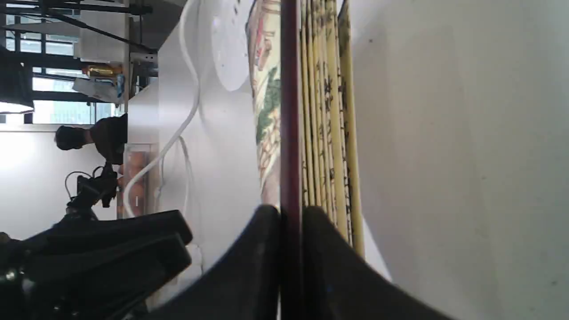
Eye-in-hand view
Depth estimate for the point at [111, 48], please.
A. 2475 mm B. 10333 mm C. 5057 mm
A
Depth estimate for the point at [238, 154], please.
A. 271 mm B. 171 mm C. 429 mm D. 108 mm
C
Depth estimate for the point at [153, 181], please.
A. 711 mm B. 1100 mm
B
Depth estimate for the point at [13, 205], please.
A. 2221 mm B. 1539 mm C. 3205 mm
C
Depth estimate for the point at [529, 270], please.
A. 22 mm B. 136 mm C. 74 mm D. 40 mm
B
